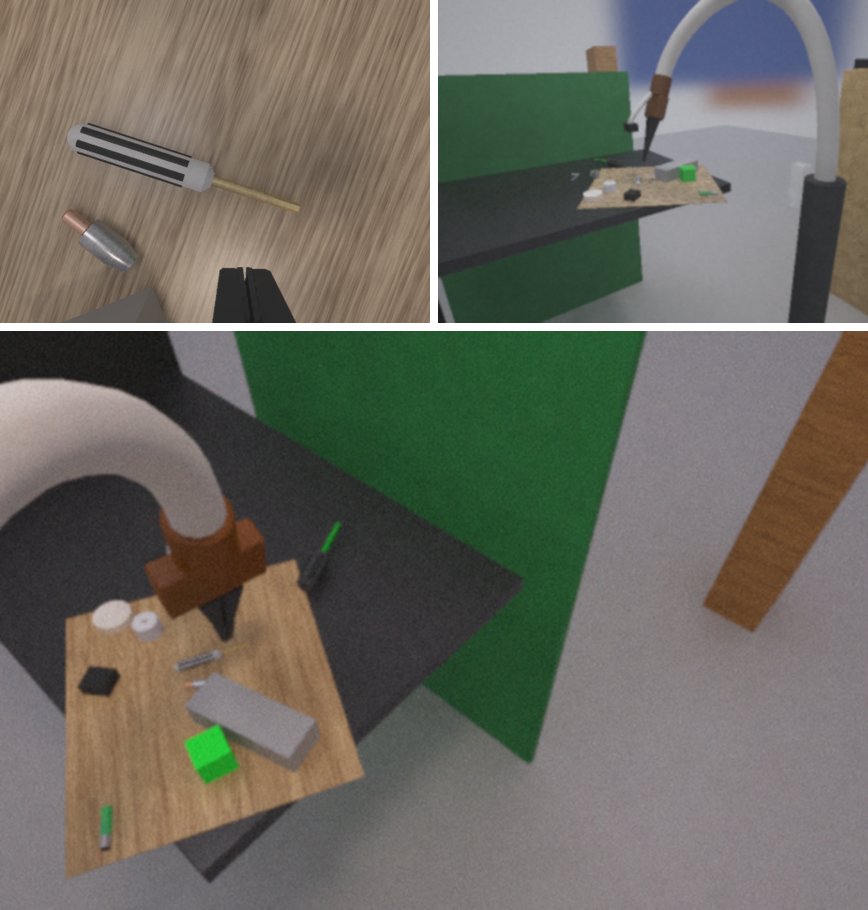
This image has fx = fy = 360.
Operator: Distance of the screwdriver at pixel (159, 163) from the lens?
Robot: 12.7 centimetres
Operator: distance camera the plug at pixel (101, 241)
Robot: 12.9 centimetres
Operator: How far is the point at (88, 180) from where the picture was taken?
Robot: 13.9 centimetres
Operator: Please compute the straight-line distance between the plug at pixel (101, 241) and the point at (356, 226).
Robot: 9.5 centimetres
